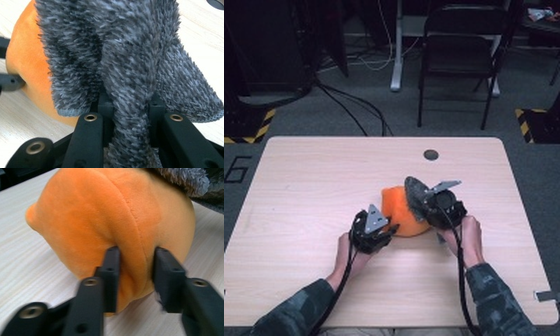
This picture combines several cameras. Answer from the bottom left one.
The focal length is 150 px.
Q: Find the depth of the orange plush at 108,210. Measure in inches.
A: 3.9
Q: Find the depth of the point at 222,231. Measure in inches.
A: 7.1
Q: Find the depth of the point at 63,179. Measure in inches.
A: 3.7
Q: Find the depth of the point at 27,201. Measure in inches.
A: 11.9
